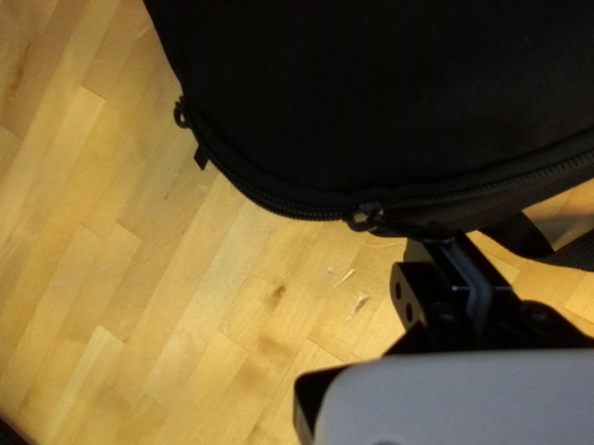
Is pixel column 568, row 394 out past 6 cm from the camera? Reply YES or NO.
YES.
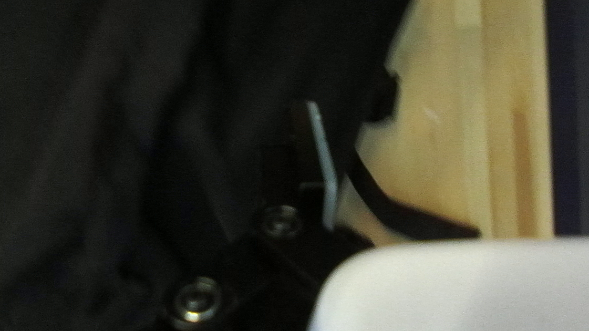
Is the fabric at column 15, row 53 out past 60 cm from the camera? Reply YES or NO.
NO.
